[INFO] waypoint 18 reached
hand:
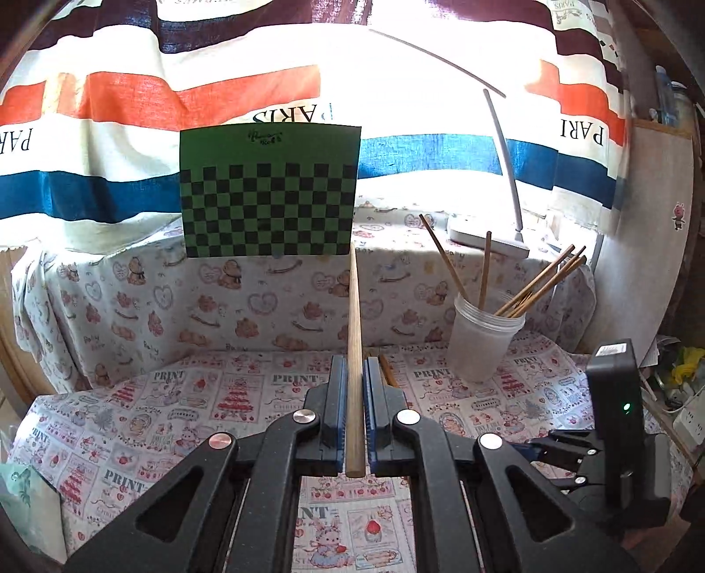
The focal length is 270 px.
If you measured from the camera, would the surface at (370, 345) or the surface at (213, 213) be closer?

surface at (213, 213)

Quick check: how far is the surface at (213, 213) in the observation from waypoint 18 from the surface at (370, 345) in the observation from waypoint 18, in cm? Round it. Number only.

26

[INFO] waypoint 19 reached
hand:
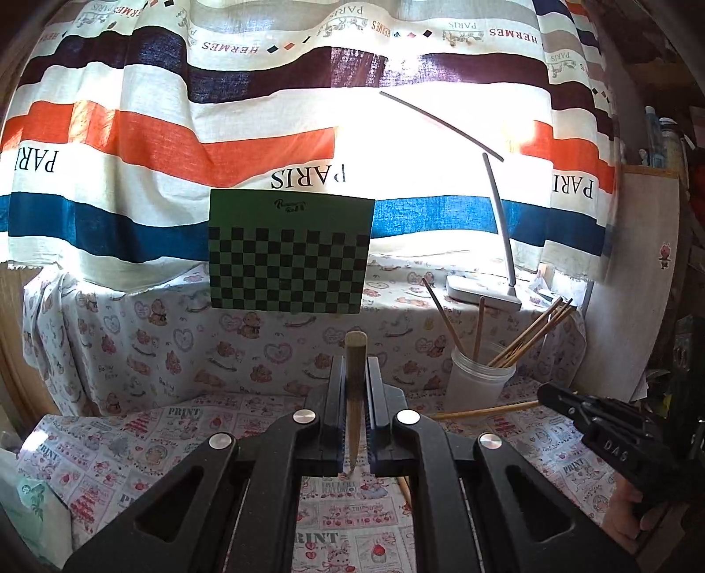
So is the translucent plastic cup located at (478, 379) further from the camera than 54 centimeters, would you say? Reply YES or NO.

NO

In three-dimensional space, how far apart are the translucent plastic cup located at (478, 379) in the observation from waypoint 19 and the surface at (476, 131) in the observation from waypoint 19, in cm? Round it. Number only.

38

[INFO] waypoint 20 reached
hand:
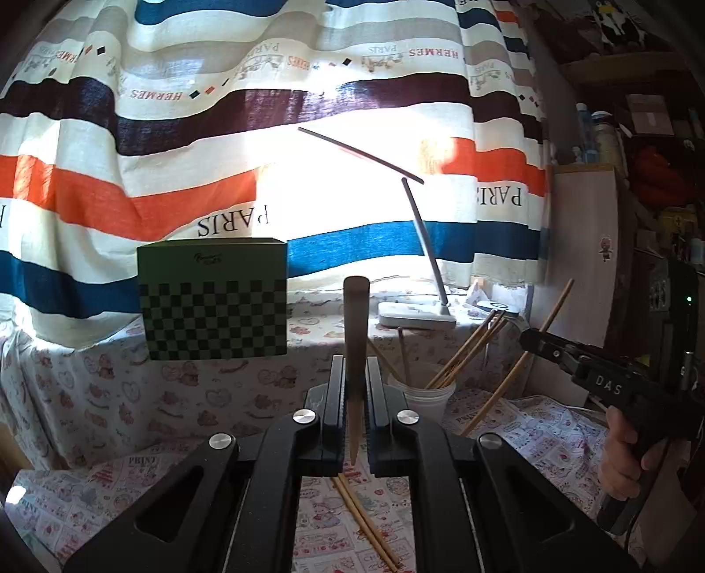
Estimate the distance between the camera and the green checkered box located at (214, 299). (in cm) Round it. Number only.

27

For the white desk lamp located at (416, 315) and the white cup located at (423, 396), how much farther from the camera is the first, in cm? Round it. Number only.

11

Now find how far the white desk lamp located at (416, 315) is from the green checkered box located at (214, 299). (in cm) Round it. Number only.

30

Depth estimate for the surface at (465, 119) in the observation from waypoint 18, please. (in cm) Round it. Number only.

33

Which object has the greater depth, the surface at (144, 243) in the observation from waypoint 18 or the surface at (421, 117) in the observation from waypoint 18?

surface at (421, 117) in the observation from waypoint 18

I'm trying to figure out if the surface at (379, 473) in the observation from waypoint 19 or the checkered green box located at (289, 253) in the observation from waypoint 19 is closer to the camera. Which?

surface at (379, 473) in the observation from waypoint 19

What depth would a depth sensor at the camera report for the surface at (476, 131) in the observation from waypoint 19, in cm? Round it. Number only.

36

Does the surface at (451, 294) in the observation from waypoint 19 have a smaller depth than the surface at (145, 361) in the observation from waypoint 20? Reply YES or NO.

NO

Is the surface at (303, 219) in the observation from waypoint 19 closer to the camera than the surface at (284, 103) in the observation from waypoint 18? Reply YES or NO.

YES

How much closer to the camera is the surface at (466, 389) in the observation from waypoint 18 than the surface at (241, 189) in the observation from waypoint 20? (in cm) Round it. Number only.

7

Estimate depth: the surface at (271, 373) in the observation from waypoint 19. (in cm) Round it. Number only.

34

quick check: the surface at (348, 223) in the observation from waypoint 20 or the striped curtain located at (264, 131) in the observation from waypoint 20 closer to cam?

striped curtain located at (264, 131) in the observation from waypoint 20

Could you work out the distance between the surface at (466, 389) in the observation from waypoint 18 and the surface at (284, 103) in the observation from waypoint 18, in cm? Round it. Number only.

46

